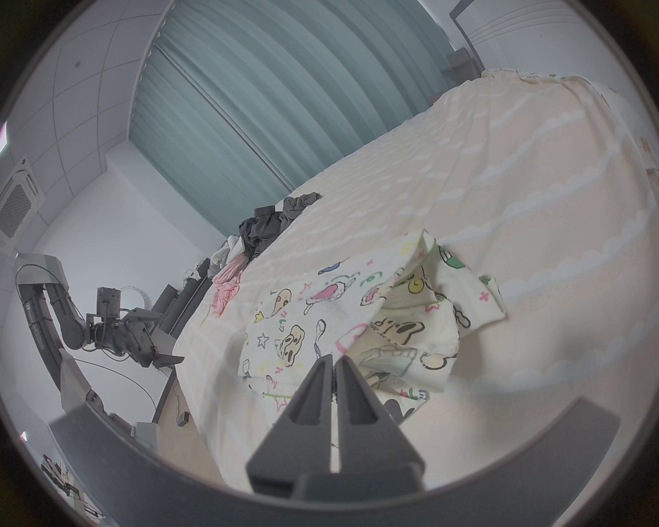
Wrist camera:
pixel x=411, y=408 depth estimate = 10.6 cm.
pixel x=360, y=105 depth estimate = 97.9 cm.
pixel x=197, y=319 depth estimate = 78.3 cm.
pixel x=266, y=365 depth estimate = 18.9 cm.
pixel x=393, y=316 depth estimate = 12.8 cm.
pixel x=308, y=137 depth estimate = 124.6 cm.
